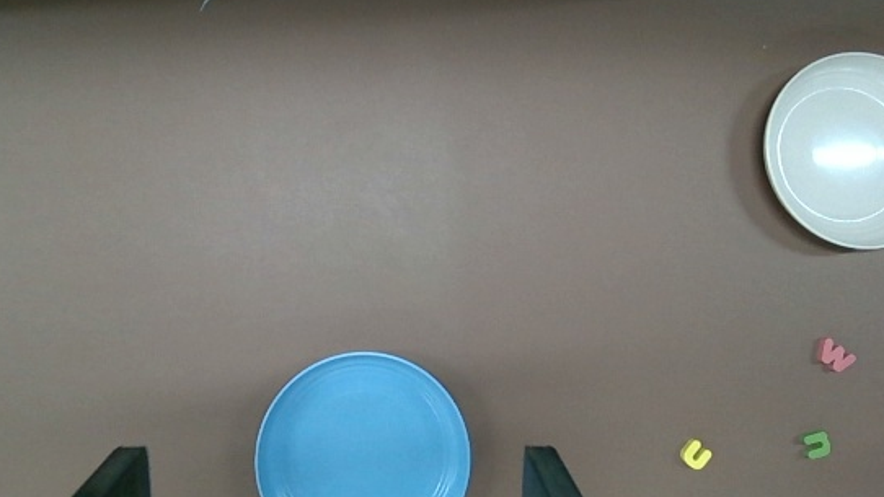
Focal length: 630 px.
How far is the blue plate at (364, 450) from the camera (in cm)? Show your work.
Real size ≈ 19.8 cm
Opposite edges: (256, 461), (470, 461)
Size in the image = 470 - 256 = 214 px
Depth = focal length · real size / size in the image = 630 · 19.8 / 214 = 58.3 cm
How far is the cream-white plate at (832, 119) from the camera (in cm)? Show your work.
Real size ≈ 19.0 cm
Opposite edges: (830, 56), (830, 241)
Size in the image = 241 - 56 = 185 px
Depth = focal length · real size / size in the image = 630 · 19.0 / 185 = 64.7 cm
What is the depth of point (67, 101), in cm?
61.2
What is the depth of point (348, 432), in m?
0.60
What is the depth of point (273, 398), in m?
0.60
